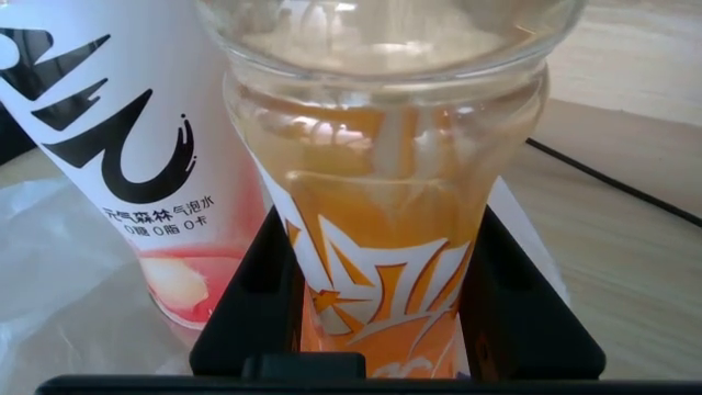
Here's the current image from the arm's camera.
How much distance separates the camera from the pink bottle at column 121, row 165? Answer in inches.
3.5 inches

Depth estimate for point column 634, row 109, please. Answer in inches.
12.6 inches

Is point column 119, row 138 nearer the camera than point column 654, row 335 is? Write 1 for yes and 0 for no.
1

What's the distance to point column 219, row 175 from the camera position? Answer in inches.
4.3 inches

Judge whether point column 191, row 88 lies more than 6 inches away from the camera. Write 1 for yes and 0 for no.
0

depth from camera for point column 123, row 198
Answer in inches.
3.8 inches

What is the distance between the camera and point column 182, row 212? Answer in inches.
4.2 inches

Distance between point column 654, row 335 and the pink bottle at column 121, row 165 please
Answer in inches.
9.1 inches

